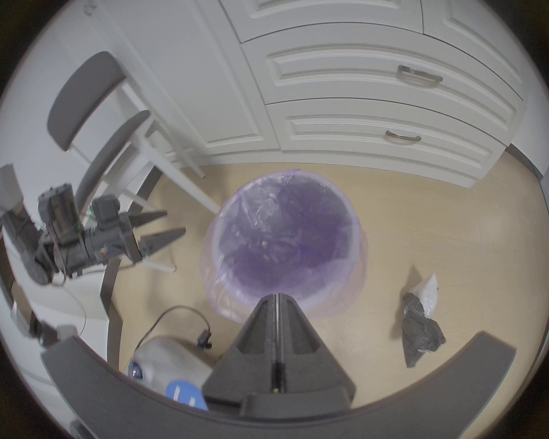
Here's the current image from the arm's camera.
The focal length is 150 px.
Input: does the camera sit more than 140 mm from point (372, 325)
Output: yes
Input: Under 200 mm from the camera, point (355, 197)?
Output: no
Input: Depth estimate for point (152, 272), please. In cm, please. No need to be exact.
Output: ~57 cm
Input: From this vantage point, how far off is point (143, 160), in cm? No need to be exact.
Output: ~25 cm
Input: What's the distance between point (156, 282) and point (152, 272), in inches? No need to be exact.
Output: ~3 in
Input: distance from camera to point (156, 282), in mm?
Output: ~543 mm
